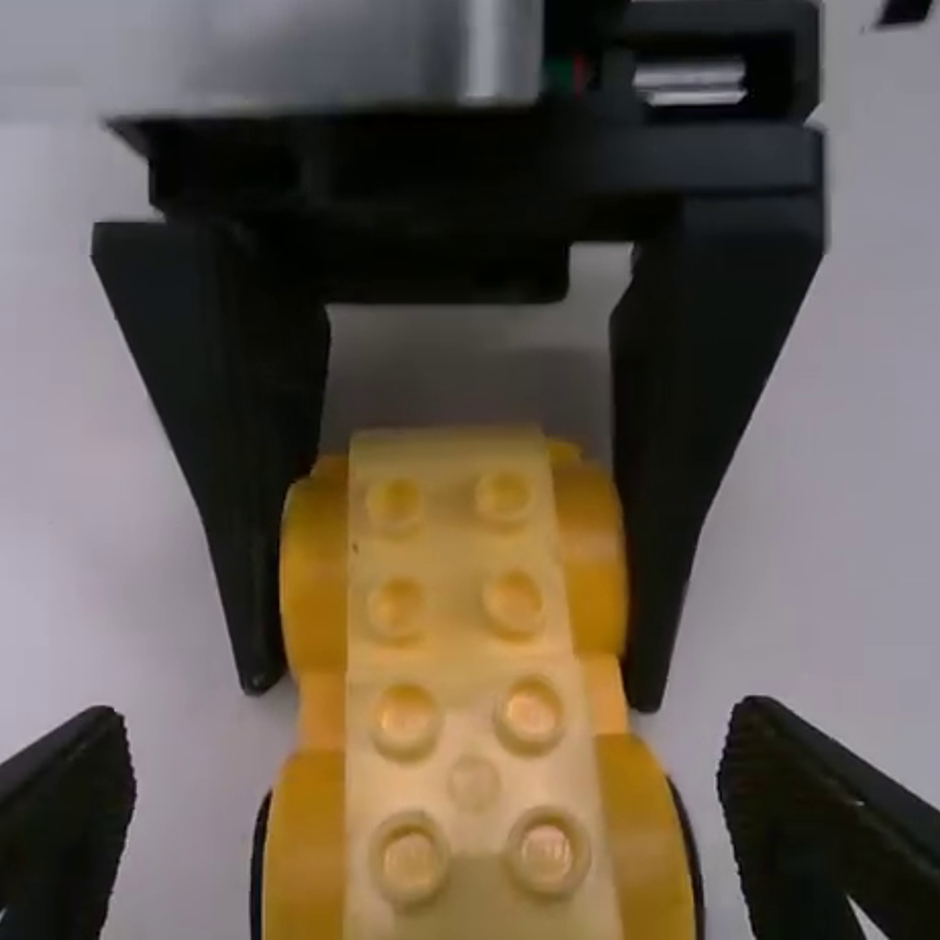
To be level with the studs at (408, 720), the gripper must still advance 1.0 centimeters.
